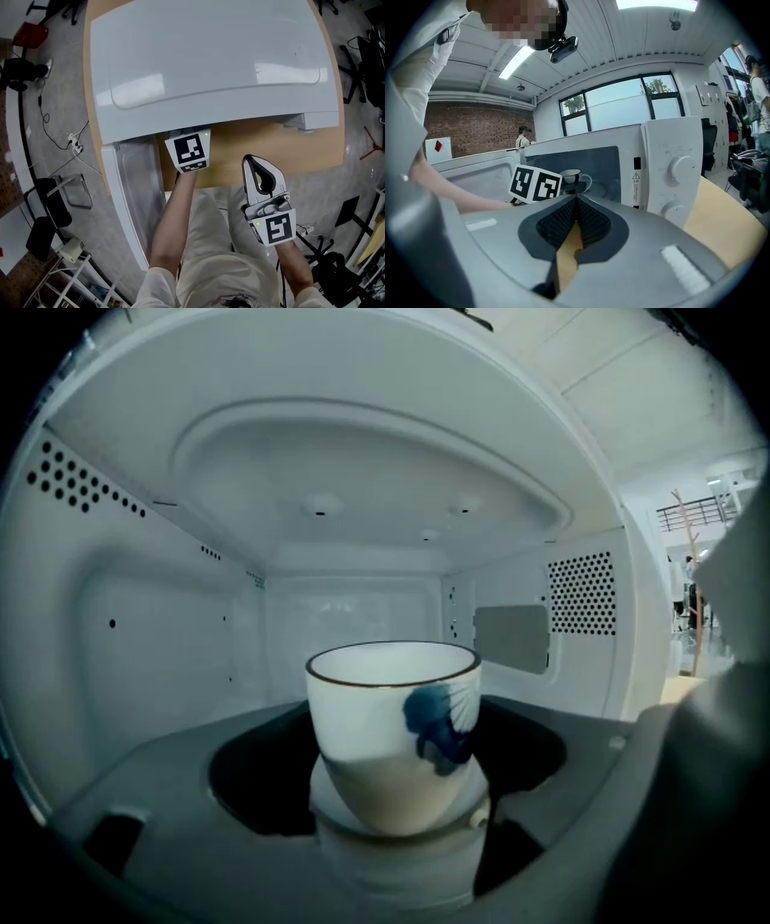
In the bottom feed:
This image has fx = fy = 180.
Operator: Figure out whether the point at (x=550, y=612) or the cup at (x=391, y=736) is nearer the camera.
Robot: cup at (x=391, y=736)
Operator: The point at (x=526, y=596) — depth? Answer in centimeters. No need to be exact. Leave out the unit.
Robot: 17
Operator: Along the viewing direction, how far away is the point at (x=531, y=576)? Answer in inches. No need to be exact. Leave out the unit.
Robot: 6
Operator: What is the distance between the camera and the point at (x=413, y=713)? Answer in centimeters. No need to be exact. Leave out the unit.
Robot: 6
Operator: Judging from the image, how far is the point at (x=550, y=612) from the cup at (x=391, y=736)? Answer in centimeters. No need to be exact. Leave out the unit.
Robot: 18
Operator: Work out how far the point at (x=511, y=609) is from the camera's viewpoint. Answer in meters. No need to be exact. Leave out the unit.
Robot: 0.19
